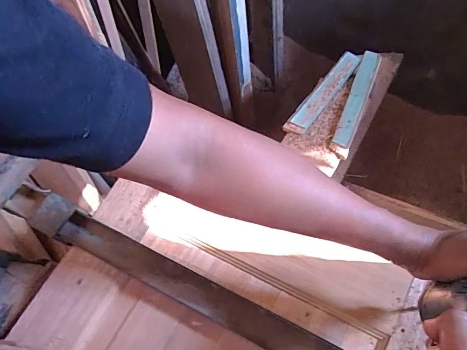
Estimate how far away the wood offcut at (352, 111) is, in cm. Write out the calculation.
Edges: (374, 53), (338, 154)
True span ≈ 23.8 cm
Span in the image = √((374 − 338)² + (154 − 53)²) = 107 px
Focal length ≈ 360 px
Depth = focal length × true span ÷ span in the image = 360 × 23.8 ÷ 107 = 80.1 cm
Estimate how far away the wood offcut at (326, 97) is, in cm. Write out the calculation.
Edges: (355, 54), (291, 132)
True span ≈ 22.1 cm
Span in the image = √((355 − 291)² + (132 − 54)²) = 101 px
Depth = focal length × true span ÷ span in the image = 360 × 22.1 ÷ 101 = 78.8 cm
